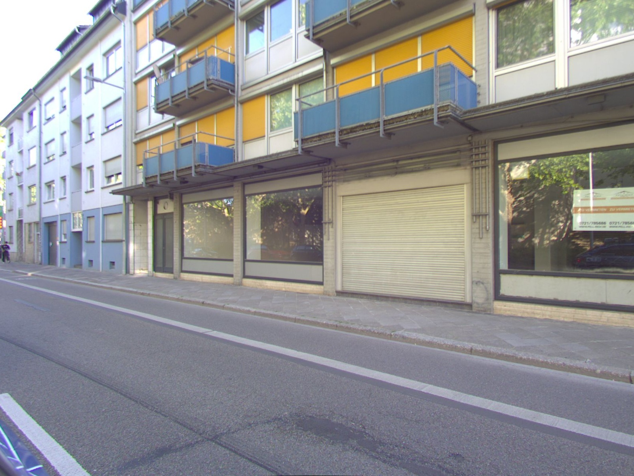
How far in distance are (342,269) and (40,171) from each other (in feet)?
93.3

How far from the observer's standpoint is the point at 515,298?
7.61 metres

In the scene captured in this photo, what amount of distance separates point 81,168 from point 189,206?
1132 cm

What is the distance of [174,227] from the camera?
15.9 m

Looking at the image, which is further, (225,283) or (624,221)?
(225,283)

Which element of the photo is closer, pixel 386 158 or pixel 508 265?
pixel 508 265

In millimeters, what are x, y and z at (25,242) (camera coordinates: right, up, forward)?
(-23742, -347, 32099)

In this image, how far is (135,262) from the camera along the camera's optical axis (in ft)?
60.6

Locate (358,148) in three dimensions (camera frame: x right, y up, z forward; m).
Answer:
(0.99, 2.06, 9.40)

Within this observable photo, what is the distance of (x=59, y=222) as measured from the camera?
85.3 ft

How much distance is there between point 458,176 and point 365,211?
2.43 meters

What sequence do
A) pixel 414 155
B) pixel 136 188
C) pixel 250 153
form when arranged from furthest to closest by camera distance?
pixel 136 188 > pixel 250 153 > pixel 414 155

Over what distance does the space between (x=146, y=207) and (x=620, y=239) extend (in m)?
21.7

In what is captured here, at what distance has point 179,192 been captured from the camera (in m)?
15.6

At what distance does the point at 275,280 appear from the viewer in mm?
12095

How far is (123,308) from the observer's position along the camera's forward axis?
10.2 m

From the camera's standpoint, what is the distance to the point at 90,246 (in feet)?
72.6

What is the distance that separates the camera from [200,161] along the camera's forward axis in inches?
484

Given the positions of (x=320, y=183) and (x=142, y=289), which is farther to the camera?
(x=142, y=289)

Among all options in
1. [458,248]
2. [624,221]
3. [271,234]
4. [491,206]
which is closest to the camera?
[624,221]

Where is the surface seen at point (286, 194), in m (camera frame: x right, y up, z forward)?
(-0.99, 1.34, 12.73)

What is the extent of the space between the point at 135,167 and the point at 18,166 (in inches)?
921

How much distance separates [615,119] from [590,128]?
361mm
